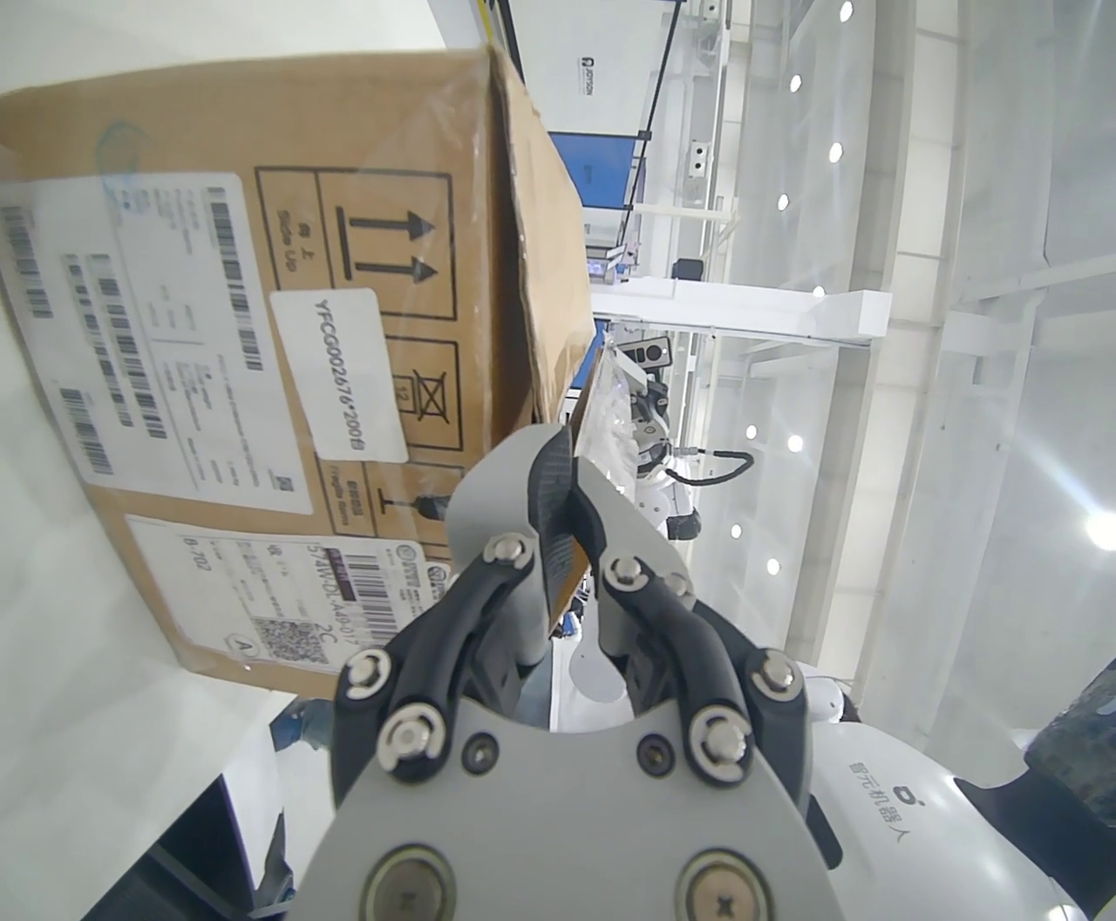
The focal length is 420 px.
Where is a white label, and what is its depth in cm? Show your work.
Pixel: (331, 334)
Edge pixels: (321, 291), (356, 460)
Span in the image = √((356 − 321)² + (460 − 291)²) = 173 px
Real span ≈ 4.9 cm
Depth = focal length × real span / span in the image = 420 × 4.9 / 173 = 11.9 cm
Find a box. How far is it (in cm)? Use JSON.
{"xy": [289, 292], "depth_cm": 10.4}
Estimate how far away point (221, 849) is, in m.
0.515
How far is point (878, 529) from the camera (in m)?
4.764
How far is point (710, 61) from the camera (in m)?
4.741
